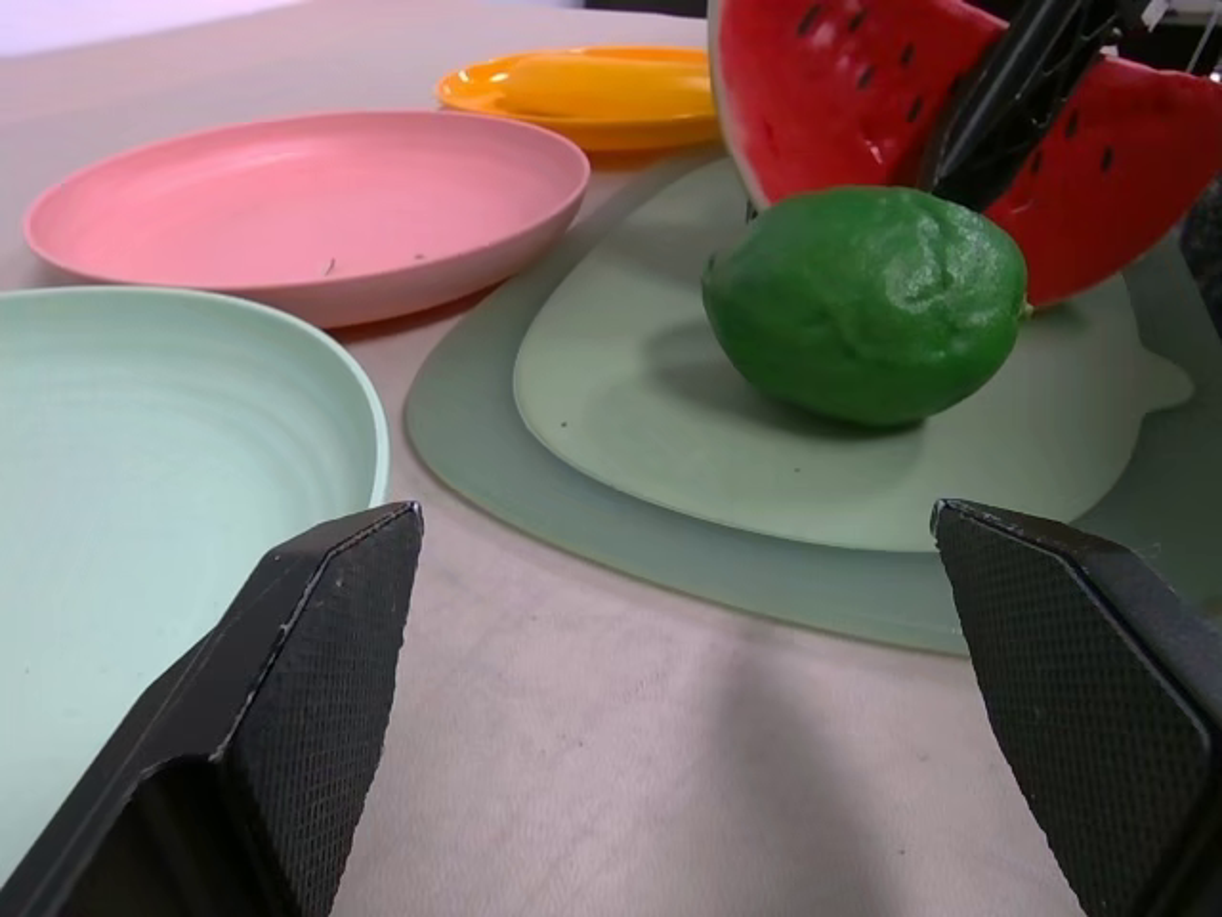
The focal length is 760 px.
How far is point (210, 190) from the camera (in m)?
0.31
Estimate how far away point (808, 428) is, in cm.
18.0
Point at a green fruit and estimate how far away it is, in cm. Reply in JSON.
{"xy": [867, 306], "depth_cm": 15.2}
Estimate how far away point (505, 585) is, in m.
0.15
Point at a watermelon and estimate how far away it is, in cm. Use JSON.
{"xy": [833, 90], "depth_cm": 21.0}
